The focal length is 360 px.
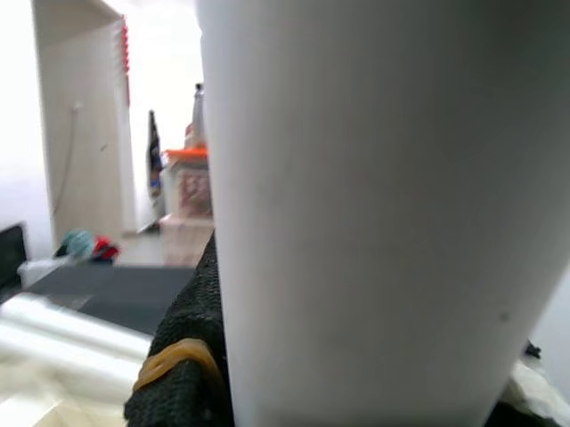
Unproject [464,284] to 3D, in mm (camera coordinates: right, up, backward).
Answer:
(27, -11, -54)

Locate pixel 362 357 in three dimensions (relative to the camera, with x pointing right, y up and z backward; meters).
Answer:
(0.013, -0.025, -0.060)

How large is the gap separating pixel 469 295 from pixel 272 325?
32 mm

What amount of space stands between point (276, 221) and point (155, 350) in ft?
0.12

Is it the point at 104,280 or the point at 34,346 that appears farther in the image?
the point at 104,280

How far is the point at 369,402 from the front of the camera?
0.208ft

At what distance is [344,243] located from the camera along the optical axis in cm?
5.4

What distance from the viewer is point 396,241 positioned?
0.05 metres

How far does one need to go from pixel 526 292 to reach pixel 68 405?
0.47 metres

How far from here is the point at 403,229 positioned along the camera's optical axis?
5.2cm

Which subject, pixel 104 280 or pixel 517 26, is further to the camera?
pixel 104 280

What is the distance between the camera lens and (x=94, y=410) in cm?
37.7

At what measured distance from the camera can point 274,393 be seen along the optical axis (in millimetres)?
66

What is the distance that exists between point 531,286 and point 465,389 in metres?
0.02

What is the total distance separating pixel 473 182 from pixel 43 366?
0.52 metres

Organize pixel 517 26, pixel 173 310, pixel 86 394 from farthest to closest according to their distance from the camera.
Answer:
pixel 86 394 → pixel 173 310 → pixel 517 26

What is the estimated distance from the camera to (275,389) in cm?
6.5

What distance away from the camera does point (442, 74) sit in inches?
1.80

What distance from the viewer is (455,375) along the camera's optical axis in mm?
61

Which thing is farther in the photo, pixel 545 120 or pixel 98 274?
pixel 98 274

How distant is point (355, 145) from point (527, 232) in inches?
1.10

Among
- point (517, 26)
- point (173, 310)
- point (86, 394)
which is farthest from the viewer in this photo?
point (86, 394)

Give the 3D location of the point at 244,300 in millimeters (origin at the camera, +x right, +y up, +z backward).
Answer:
(-7, -16, -64)
